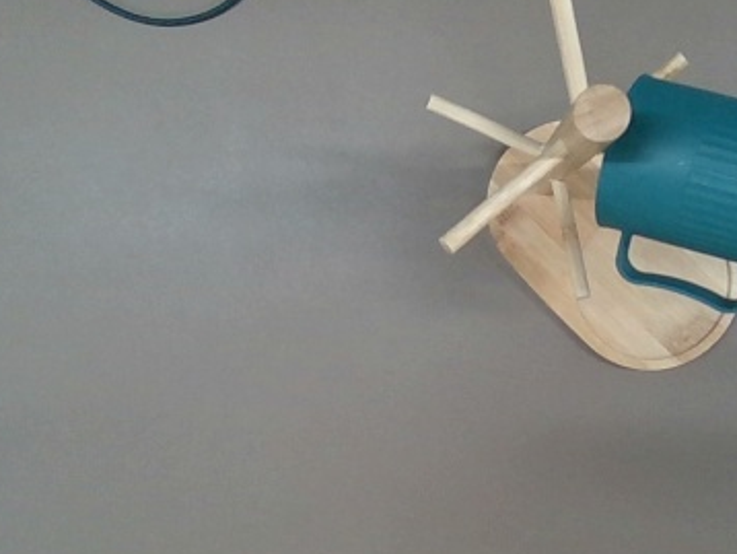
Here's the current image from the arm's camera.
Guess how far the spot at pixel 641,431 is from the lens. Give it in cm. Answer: 61.2 centimetres
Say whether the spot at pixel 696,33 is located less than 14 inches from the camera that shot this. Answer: nope
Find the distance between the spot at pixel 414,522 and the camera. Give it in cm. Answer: 63.6 centimetres
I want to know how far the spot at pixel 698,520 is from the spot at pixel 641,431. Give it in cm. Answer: 8.6 centimetres
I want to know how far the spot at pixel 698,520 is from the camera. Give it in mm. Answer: 607 millimetres
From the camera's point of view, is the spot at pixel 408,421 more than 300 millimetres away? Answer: yep
